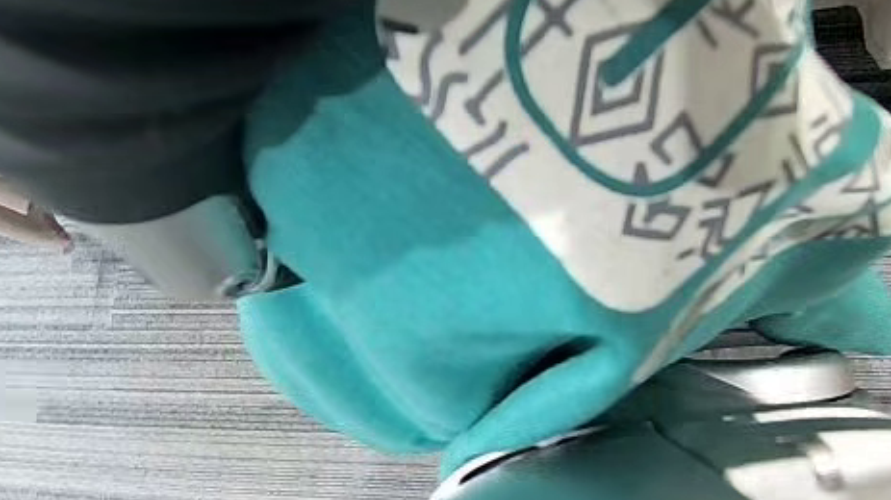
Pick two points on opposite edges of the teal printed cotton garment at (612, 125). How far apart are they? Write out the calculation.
Actual span ~ 8.2 cm
Endpoints: (268, 217), (828, 69)
Apparent span = sqrt((828 - 268)**2 + (217 - 69)**2) = 579 px
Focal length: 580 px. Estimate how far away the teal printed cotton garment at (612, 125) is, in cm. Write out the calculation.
Depth = focal length * actual span / apparent span = 580 * 8.2 / 579 = 8.2 cm
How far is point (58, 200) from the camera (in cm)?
7.2
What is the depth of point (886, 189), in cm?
9.2
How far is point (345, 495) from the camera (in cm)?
71.6
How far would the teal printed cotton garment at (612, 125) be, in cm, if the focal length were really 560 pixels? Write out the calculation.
Depth = focal length * actual span / apparent span = 560 * 8.2 / 579 = 7.9 cm
